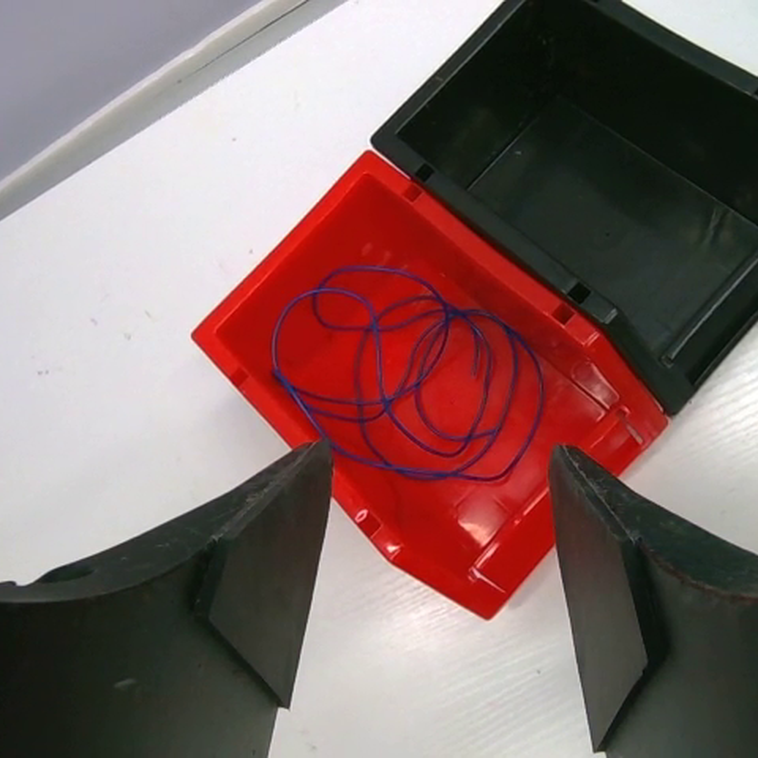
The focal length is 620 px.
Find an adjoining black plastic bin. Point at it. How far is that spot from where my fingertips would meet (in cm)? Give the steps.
Where the fingertips would meet: at (438, 455), depth ≈ 14.9 cm
Adjoining black plastic bin: at (641, 172), depth ≈ 32.8 cm
Forward = object depth − fingertip depth = 32.8 − 14.9 = 17.9 cm
Right of the fingertips ≈ 10.1 cm
Down from the fingertips ≈ -13.1 cm
Straight-line distance = √(forward² + right² + down²) = √(17.9² + 10.1² + (-13.1)²) = 24.4 cm
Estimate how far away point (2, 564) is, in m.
0.37
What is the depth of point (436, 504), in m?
0.31
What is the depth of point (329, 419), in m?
0.33
